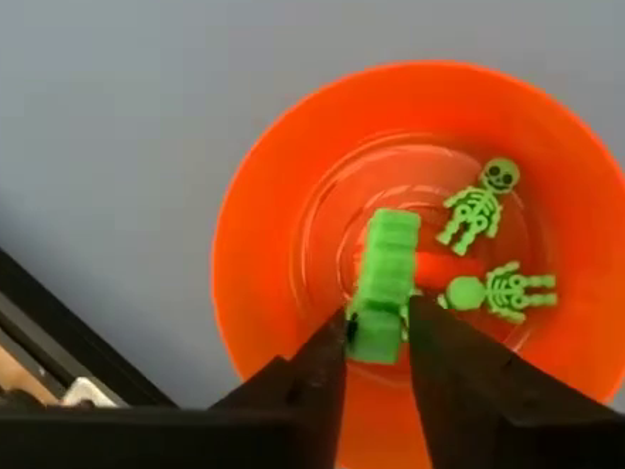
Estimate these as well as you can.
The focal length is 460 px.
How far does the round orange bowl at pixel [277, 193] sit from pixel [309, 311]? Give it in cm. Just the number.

4.5

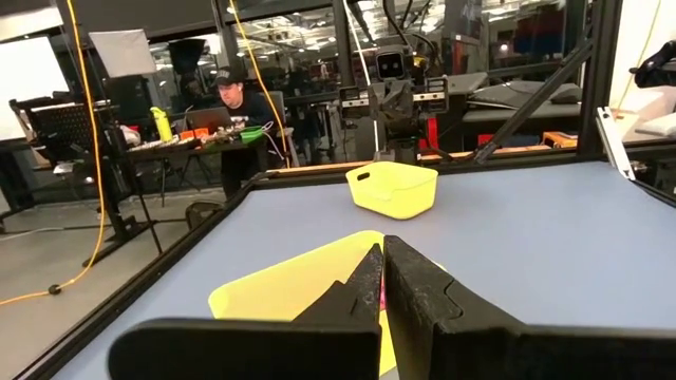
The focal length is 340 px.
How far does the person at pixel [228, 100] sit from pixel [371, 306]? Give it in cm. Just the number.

266.9

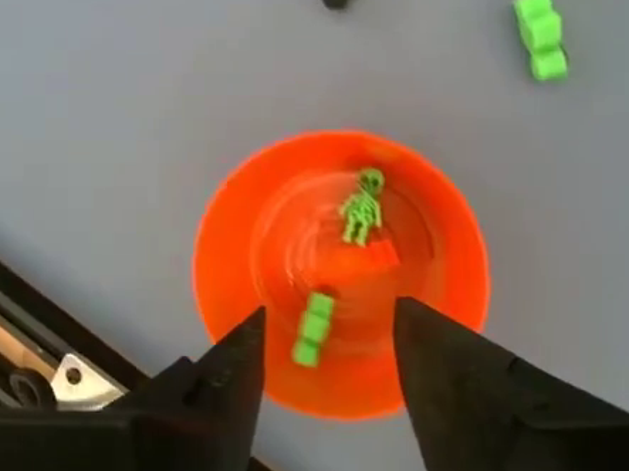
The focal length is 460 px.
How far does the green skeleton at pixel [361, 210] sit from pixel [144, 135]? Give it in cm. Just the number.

12.2

